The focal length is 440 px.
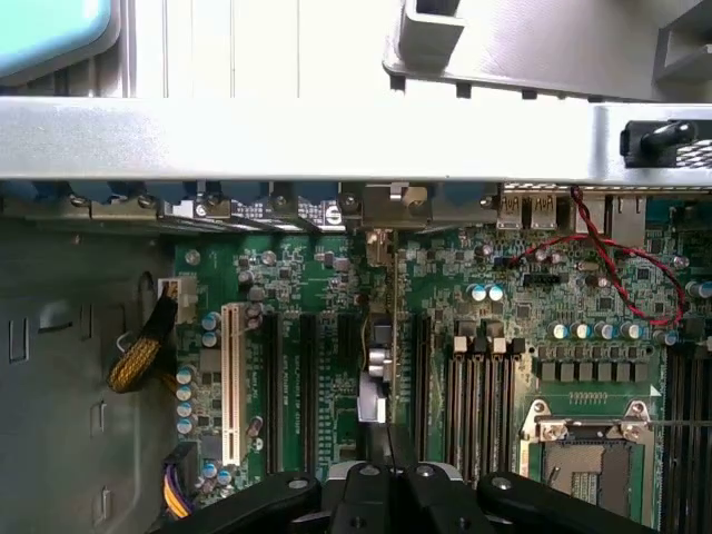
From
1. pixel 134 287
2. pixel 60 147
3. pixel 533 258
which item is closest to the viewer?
pixel 60 147

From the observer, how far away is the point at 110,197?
4.83 inches

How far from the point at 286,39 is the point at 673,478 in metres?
0.338

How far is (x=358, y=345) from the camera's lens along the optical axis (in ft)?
0.795

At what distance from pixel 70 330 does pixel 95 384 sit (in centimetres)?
3.0

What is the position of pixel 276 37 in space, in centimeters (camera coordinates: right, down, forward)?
(-4.6, -13.9, 25.6)

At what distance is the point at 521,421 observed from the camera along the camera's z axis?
0.246 metres

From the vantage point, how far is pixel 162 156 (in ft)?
0.290

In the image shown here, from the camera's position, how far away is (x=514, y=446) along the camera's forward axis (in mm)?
245

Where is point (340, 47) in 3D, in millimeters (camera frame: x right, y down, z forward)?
(-8, -133, 257)

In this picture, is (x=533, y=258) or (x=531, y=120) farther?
(x=533, y=258)

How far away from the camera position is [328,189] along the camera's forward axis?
12.0cm

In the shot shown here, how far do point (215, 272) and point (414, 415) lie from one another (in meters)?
0.137

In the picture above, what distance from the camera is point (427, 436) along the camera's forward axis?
243 mm

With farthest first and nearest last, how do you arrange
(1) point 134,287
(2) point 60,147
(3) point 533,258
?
(3) point 533,258 > (1) point 134,287 > (2) point 60,147

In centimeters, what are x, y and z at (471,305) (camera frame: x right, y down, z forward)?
(6.4, 1.8, 24.3)

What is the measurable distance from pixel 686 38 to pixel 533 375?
0.202m

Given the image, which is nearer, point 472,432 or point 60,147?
point 60,147

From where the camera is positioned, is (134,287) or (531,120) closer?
(531,120)

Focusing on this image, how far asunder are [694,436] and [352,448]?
194 millimetres

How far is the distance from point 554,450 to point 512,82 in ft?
0.696

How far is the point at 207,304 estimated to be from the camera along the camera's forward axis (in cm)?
24.3

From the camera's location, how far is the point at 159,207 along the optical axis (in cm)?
13.2
